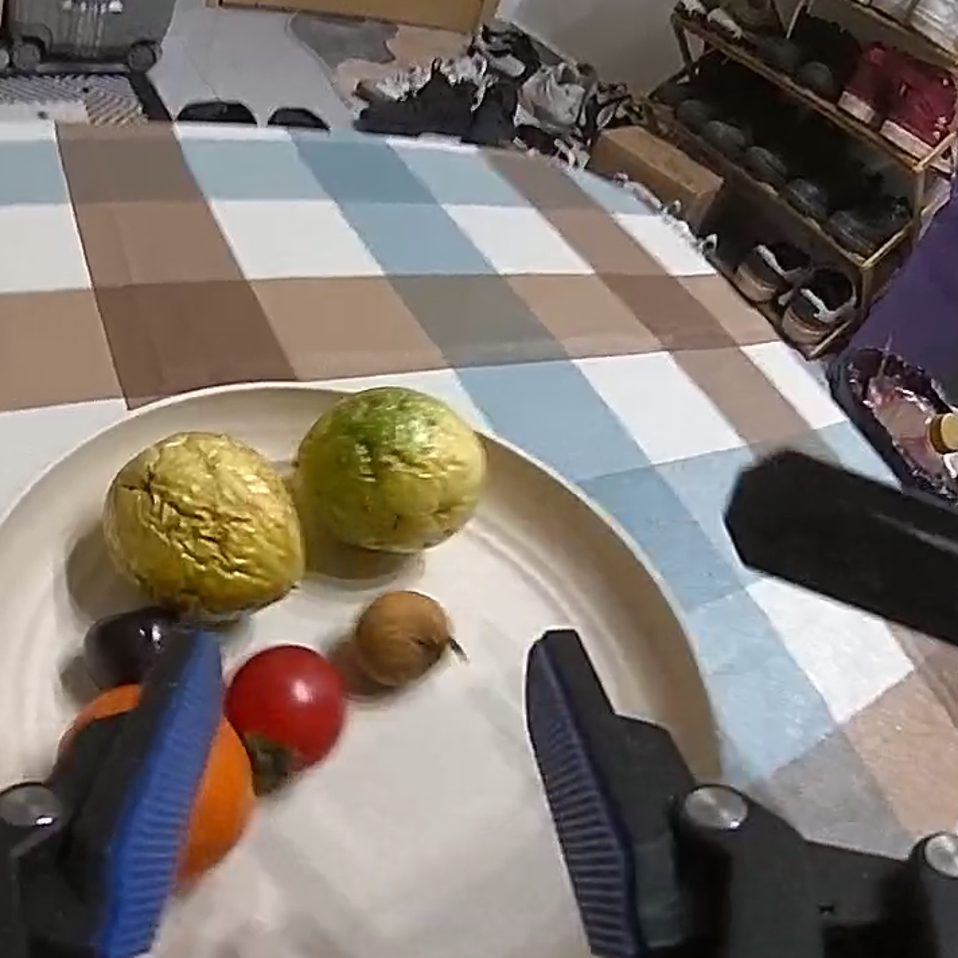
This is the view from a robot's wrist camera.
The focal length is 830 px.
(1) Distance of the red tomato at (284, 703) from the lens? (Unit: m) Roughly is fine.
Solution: about 0.17m
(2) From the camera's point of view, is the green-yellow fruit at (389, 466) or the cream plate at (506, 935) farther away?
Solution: the green-yellow fruit
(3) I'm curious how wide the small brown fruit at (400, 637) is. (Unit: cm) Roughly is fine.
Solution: about 3cm
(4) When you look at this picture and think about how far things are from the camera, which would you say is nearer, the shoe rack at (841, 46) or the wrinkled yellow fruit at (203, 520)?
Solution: the wrinkled yellow fruit
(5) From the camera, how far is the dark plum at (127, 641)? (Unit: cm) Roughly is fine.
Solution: about 18cm
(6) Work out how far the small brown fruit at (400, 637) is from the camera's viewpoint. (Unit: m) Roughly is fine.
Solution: about 0.21m
